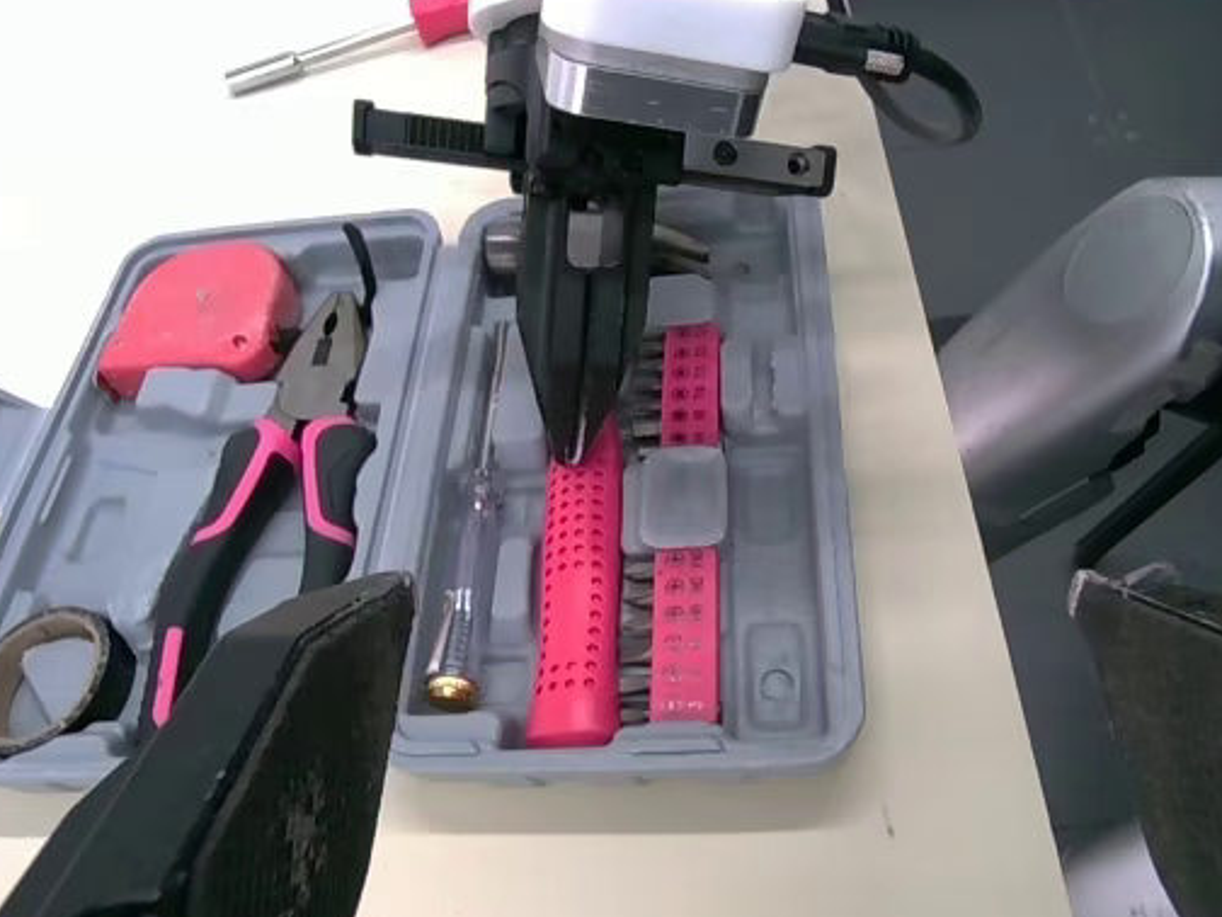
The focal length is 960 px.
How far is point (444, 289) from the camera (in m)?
0.302
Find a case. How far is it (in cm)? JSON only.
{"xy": [820, 607], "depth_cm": 23.2}
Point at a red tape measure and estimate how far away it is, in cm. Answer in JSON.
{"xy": [190, 316], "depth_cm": 31.4}
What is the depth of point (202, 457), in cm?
29.2
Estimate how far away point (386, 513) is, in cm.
26.0
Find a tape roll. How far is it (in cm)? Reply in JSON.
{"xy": [32, 680], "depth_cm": 25.3}
